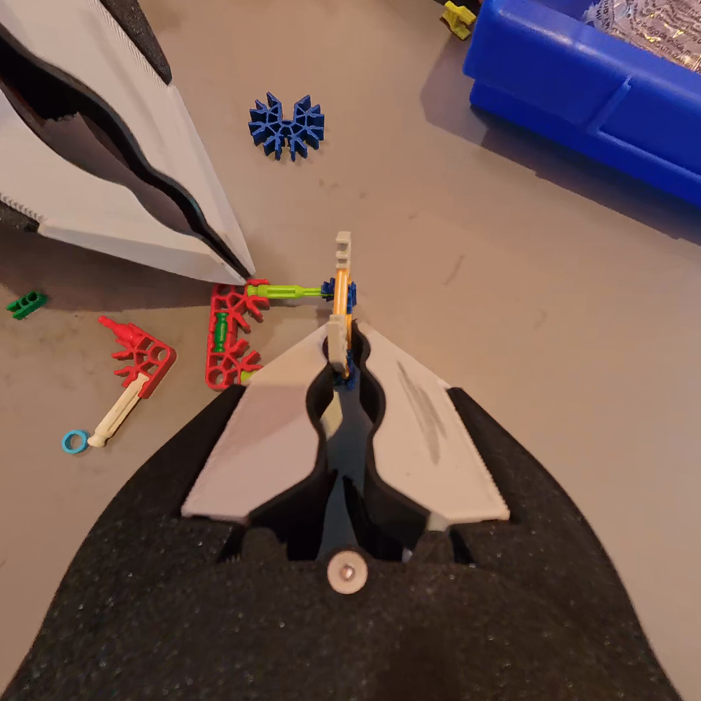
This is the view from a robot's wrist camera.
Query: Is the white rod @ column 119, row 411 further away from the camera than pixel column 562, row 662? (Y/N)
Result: Y.
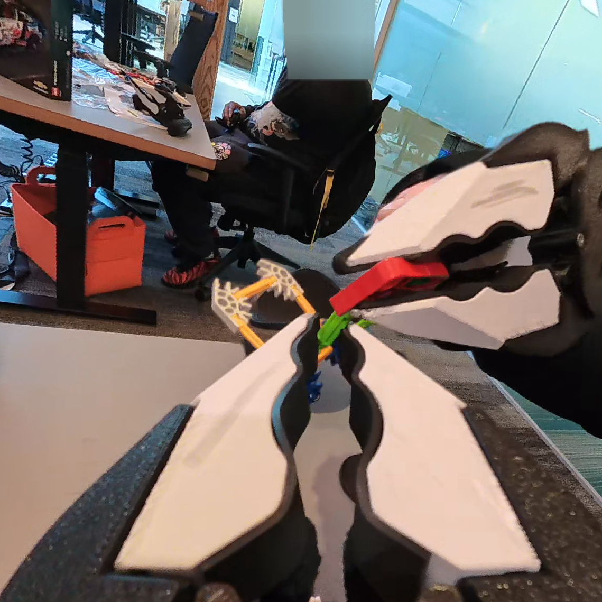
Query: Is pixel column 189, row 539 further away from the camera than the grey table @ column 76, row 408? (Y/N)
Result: N.
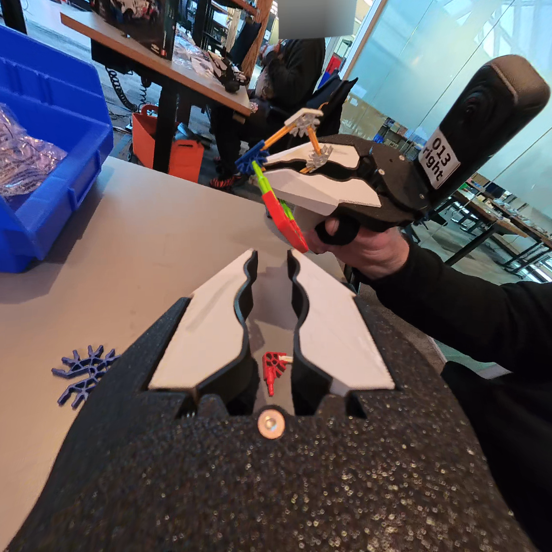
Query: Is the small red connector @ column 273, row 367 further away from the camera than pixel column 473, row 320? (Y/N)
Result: N.
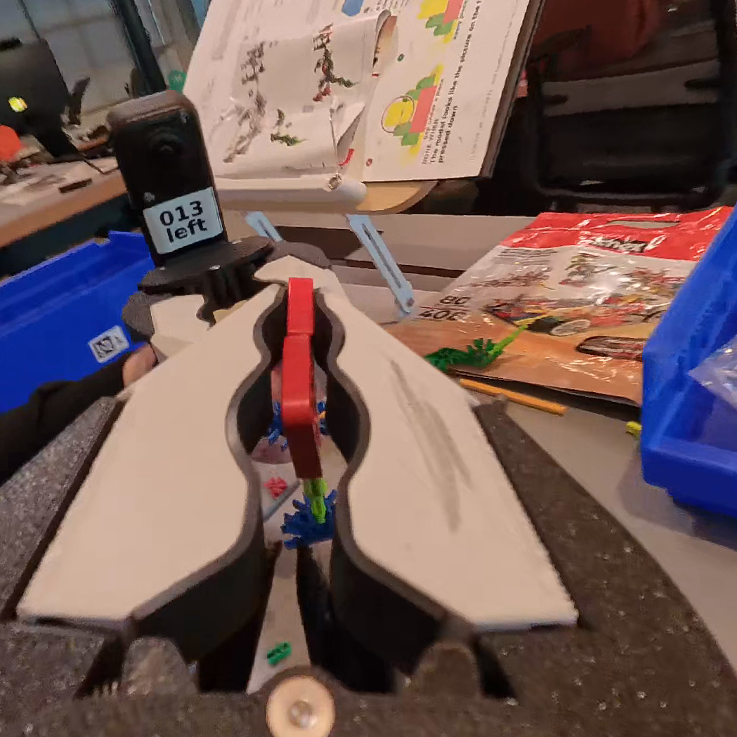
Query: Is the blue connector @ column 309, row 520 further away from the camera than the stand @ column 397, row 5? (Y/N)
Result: N.
